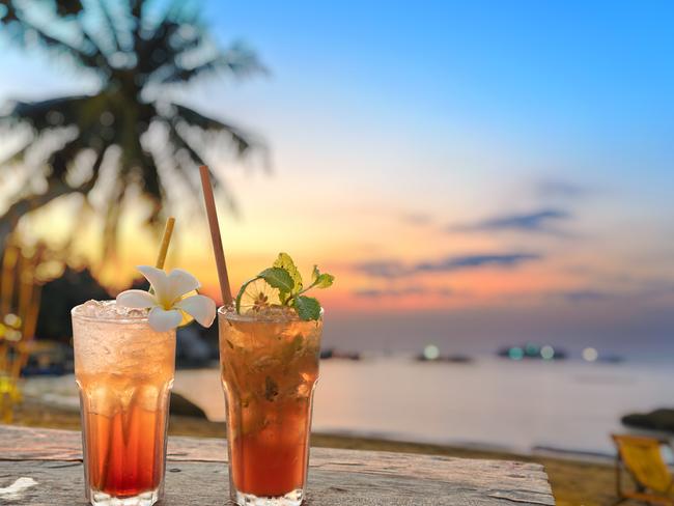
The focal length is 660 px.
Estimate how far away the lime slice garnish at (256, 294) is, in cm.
48.8
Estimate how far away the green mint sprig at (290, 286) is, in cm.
47.8
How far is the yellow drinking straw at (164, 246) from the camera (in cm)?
49.4
